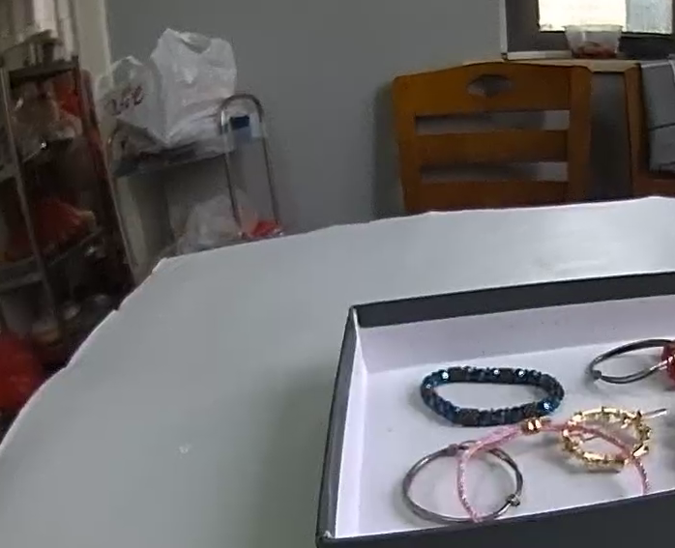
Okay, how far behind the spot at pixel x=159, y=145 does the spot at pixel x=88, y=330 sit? 124.6 cm.
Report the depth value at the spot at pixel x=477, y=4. 119.7 cm.
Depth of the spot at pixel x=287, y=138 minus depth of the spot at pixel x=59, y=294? -101.4 cm.
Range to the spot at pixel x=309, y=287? 47.2 cm.
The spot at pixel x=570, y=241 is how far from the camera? 47.8 cm.
